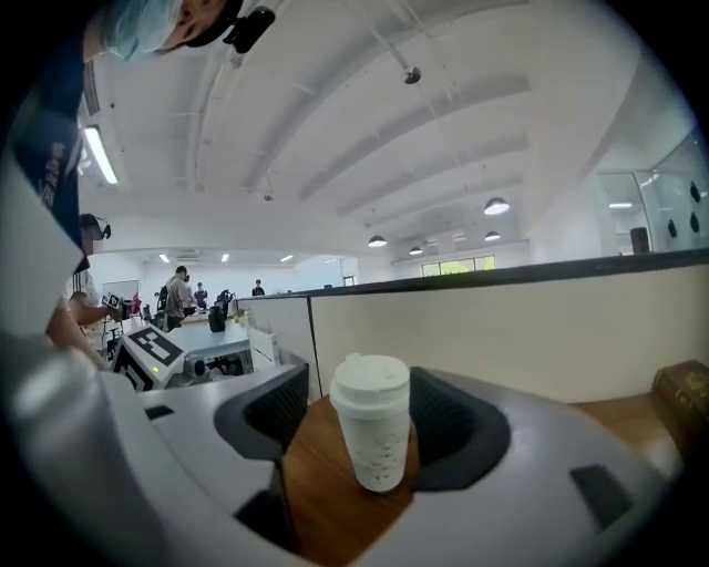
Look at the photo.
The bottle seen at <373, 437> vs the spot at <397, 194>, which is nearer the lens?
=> bottle seen at <373, 437>
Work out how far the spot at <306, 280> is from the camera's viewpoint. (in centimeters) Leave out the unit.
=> 545
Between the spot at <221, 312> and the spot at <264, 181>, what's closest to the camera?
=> spot at <221, 312>
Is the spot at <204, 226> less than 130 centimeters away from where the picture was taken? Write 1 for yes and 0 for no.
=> 0
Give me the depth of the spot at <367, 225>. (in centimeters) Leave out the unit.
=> 586
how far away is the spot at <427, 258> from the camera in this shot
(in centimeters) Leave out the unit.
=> 582
